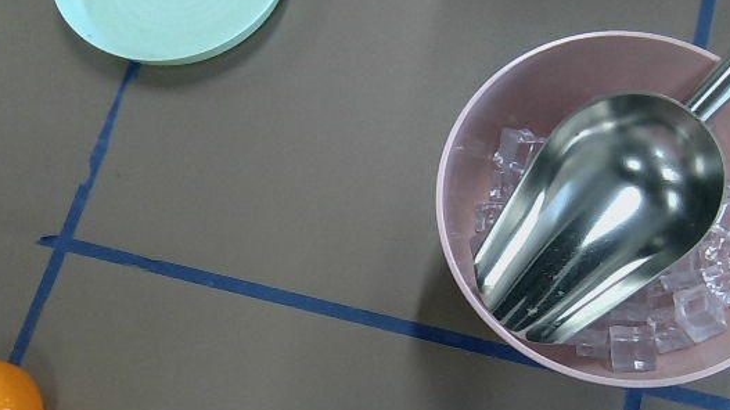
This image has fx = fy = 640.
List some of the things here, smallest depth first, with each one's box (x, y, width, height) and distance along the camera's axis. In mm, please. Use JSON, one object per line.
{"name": "clear ice cube", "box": [673, 284, 53, 60], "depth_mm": 366}
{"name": "clear ice cube", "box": [609, 324, 48, 49], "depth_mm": 368}
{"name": "clear ice cube", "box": [569, 327, 40, 32], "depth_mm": 369}
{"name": "clear ice cube", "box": [647, 306, 46, 49], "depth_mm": 369}
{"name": "clear ice cube", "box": [607, 291, 44, 33], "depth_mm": 371}
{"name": "clear ice cube", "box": [640, 280, 33, 30], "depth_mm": 371}
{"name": "clear ice cube", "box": [659, 248, 43, 46], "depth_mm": 373}
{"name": "clear ice cube", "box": [698, 229, 31, 38], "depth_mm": 380}
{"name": "clear ice cube", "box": [475, 202, 29, 32], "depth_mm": 396}
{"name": "clear ice cube", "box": [493, 127, 51, 46], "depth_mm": 402}
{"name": "clear ice cube", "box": [489, 168, 33, 36], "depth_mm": 403}

